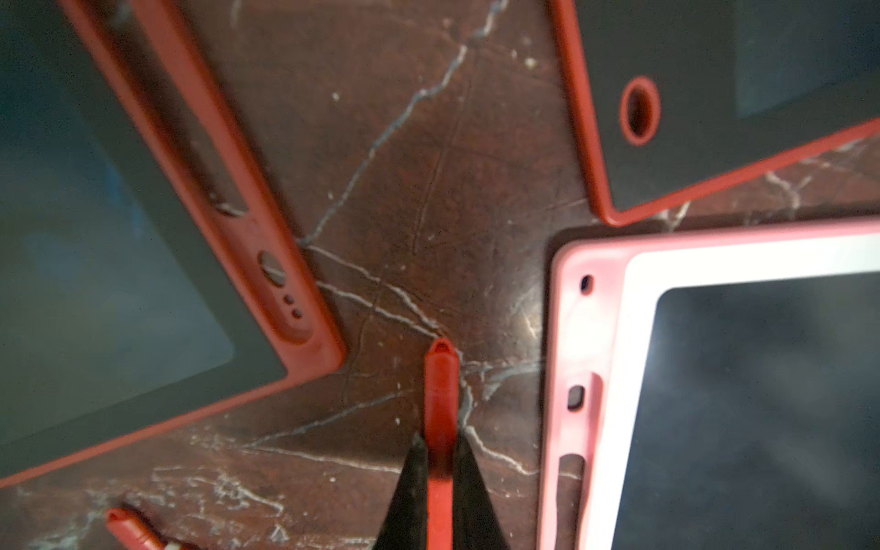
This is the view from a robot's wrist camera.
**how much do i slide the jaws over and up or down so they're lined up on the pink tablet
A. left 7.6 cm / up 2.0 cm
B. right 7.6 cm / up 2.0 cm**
B.

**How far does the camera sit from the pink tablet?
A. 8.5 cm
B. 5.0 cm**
A.

